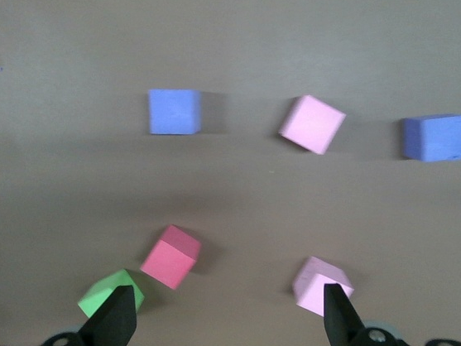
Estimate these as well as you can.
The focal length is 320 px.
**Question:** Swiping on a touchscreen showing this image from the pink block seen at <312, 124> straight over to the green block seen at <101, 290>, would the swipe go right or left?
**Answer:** Left

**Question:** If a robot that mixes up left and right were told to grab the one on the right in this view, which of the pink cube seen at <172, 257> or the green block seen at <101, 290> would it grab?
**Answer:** The green block

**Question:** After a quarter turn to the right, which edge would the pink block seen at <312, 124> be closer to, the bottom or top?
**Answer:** Bottom

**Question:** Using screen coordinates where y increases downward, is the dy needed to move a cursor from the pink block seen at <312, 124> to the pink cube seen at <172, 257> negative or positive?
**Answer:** Positive

